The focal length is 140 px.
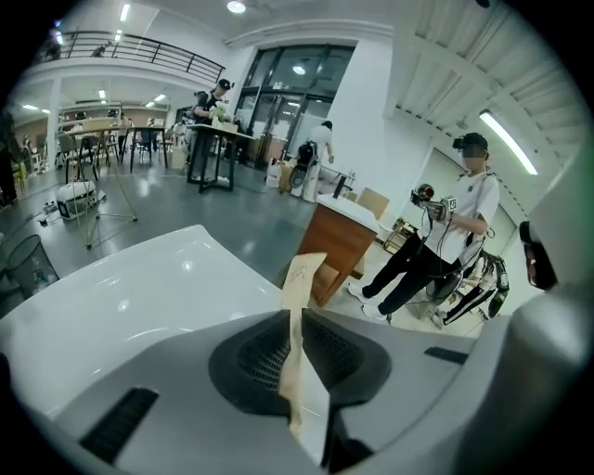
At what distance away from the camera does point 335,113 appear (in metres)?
2.648

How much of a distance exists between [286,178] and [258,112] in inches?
128.21

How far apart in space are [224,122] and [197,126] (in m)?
0.322

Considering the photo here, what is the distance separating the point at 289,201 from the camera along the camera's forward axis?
2405 mm

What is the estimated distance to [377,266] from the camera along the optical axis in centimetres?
221.3

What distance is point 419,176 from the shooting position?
239.2 centimetres

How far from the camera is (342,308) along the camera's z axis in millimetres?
1249

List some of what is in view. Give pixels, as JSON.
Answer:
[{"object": "strip", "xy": [300, 306]}]

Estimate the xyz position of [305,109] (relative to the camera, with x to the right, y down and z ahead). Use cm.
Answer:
(24.8, -376.7, 321.5)

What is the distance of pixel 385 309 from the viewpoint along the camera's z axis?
3.819 ft

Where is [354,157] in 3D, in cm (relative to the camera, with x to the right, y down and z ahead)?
(131.5, -191.4, 285.6)

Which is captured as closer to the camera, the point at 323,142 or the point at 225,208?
the point at 225,208

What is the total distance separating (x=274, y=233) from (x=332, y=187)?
210.5 cm

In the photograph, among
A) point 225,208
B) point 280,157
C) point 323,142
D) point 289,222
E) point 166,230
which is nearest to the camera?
point 166,230

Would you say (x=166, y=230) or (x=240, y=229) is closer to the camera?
(x=166, y=230)

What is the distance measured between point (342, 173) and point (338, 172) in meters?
0.215

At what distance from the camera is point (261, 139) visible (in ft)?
13.246

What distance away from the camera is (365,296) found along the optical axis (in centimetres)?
140.3
